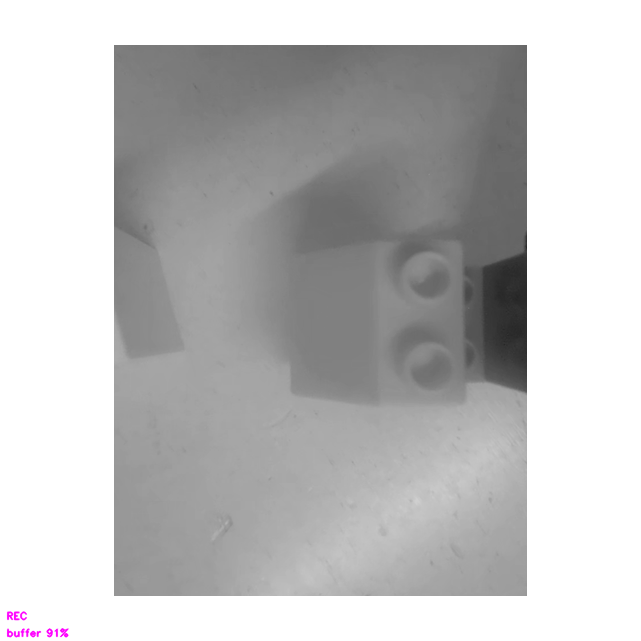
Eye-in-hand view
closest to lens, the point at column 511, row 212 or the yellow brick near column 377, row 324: yellow brick near column 377, row 324
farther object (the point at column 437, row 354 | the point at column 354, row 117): point at column 354, row 117
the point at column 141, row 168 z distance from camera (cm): 12
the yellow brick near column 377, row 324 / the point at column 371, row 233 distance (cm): 5
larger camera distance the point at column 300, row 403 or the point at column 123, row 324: point at column 300, row 403
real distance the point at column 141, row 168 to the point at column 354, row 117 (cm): 6
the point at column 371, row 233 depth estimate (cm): 12
